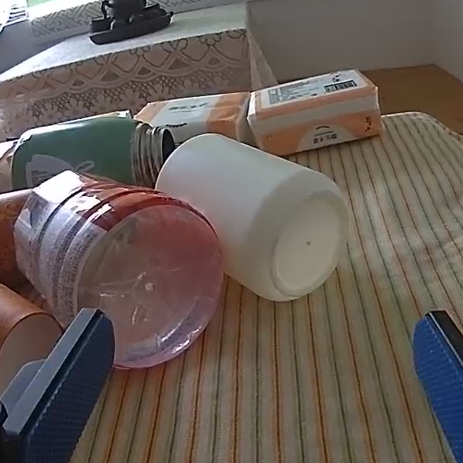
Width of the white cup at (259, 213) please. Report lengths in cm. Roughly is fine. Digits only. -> 6
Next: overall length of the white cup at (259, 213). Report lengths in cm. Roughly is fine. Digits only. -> 12
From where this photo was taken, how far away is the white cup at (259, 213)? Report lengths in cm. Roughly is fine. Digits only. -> 23
